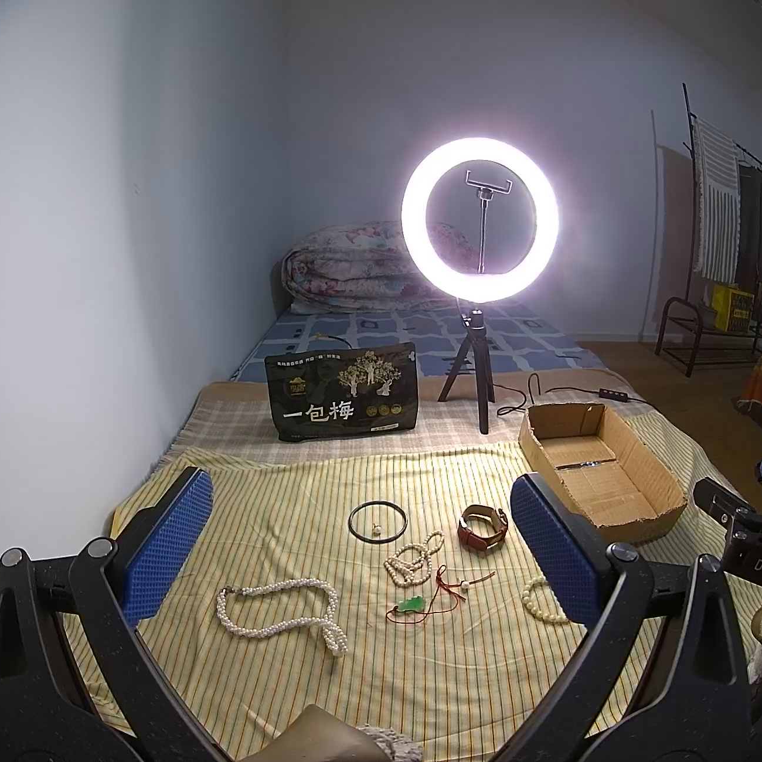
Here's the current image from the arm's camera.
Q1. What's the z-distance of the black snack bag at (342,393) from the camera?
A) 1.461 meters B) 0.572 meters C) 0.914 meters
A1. B

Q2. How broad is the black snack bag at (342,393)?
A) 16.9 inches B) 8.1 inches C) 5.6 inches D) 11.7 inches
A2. C

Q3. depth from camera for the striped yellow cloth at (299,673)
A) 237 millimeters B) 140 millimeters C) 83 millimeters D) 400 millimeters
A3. A

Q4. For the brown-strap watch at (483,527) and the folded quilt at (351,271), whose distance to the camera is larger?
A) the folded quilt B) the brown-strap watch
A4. A

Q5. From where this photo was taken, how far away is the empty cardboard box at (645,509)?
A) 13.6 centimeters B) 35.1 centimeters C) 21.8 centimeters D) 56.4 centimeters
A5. B

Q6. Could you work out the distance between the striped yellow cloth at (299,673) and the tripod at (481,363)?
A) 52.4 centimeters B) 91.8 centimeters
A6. A

